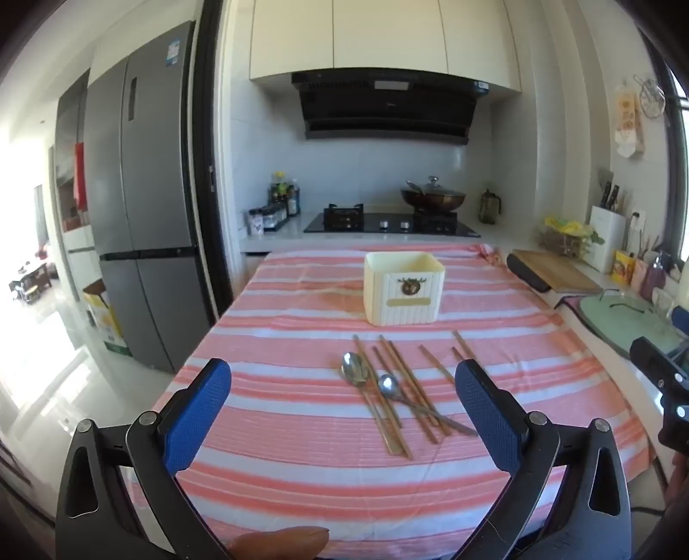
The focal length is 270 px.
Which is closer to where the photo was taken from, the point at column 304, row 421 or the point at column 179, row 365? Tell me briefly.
Looks like the point at column 304, row 421.
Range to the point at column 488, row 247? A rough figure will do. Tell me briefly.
About 0.89 meters.
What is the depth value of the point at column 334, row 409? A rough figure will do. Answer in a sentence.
The point at column 334, row 409 sits about 0.36 meters away.
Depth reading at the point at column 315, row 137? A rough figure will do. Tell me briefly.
Roughly 1.25 meters.
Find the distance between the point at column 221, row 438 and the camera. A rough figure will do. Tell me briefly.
Estimated at 0.30 meters.
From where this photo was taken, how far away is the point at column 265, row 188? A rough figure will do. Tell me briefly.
Looks like 1.25 meters.
